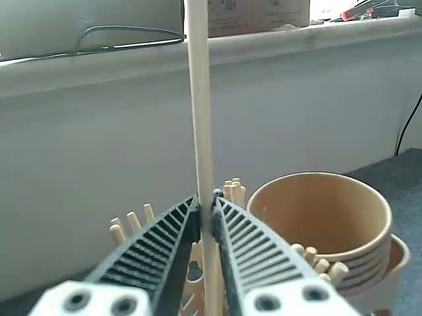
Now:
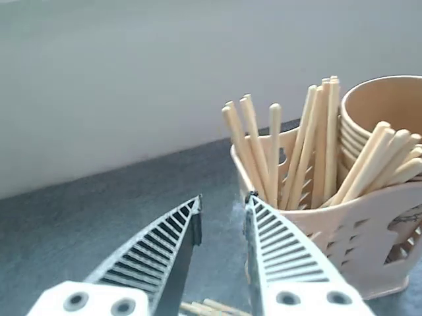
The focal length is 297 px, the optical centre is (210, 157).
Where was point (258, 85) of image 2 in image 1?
[188, 189]
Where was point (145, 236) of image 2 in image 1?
on the gripper
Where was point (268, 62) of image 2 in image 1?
[194, 167]
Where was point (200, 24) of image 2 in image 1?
[120, 134]
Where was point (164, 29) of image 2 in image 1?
[81, 140]
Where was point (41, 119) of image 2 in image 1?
out of view
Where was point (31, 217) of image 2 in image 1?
out of view
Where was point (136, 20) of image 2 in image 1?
[49, 133]
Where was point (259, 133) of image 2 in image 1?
hidden
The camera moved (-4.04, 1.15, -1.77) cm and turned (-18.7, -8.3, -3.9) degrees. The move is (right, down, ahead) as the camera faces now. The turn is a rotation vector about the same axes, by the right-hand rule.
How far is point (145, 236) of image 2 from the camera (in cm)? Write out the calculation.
Same point in image 1: it moves with the camera, so can't triangulate
Depth by eye ≈ 10.4 cm
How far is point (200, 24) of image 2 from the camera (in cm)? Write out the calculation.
Same point in image 1: (120, 134)
Lens distortion: small
Without the rotation = (120, 134) rotated by (18.7, 8.3, 3.9) degrees = (165, 28)
Parallax in x = 165 - 200 = -35 px
Pixels from centre = 165 - 210 = -45 px
Depth = (focal length * move right - pixels from centre * move ahead) / parallax = (297 * (-4.04) - (-45) * (-1.77)) / (-35) = (-1199.88 - 79.65) / (-35) = -1279.53 / (-35) = 36.6 cm
